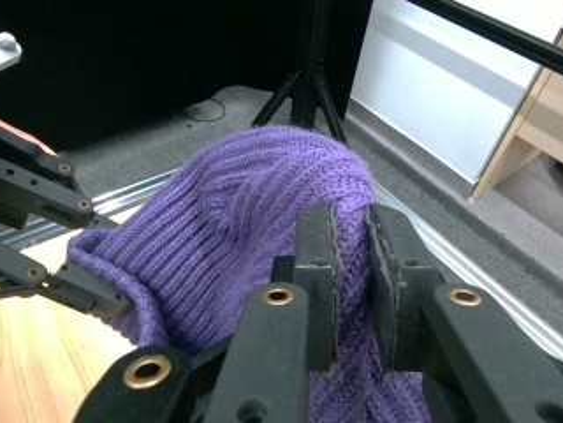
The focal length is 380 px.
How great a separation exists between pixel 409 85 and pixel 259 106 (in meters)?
0.751

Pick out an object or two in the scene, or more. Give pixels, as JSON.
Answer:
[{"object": "beanie", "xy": [234, 231]}]

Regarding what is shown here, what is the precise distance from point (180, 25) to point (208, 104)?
0.432m

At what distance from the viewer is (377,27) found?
1.496 metres

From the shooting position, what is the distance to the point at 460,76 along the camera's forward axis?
128.2cm

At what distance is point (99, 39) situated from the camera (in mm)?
1370

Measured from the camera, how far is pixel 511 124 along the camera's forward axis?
3.963 feet

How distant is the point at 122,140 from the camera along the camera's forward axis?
1.672 meters

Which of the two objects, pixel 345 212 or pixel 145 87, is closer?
pixel 345 212

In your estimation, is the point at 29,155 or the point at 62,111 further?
the point at 62,111

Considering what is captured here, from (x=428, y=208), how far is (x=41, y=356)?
1.288m

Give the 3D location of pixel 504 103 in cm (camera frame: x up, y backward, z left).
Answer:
(35.7, -119.2, -73.3)

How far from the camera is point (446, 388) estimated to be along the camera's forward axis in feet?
0.210

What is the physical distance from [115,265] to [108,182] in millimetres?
1420

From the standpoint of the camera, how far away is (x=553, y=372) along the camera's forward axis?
49mm

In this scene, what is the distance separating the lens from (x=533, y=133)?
116.8cm

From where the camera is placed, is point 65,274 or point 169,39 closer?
point 65,274

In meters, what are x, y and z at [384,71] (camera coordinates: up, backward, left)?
(0.583, -1.557, -0.431)
